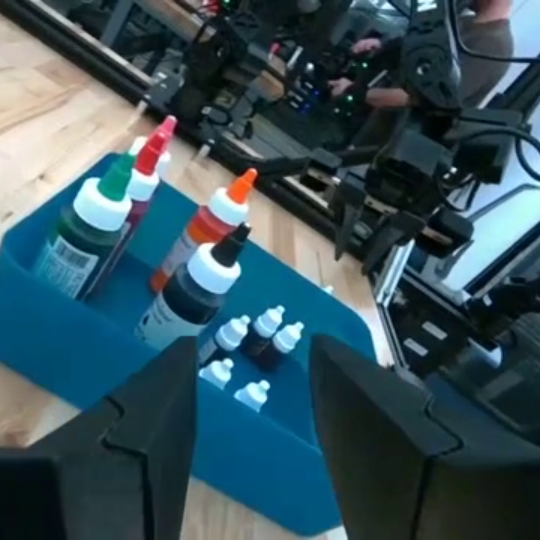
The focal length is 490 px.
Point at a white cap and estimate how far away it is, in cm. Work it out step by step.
Position in the image: (105, 212)
Edges: (78, 191), (125, 221)
Size in pixels = √((125 − 78)² + (221 − 191)²) = 56 px
Actual size ≈ 2.9 cm
Depth = focal length × actual size ÷ size in pixels = 490 × 2.9 ÷ 56 = 25.4 cm
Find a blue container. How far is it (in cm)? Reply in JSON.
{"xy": [65, 342], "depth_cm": 25.1}
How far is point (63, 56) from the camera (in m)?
0.702
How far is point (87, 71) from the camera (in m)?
0.711
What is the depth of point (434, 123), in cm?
54.4
